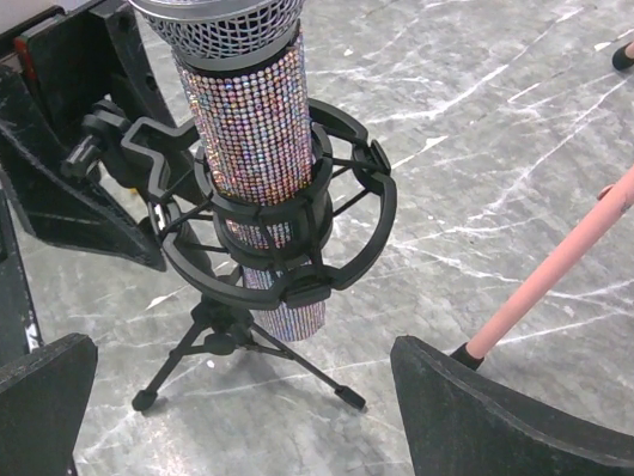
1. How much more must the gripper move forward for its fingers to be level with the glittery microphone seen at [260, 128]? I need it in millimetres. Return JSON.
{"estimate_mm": 52}
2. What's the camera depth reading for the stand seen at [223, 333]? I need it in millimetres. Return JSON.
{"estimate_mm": 370}
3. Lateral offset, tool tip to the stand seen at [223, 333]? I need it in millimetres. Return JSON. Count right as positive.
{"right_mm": -21}
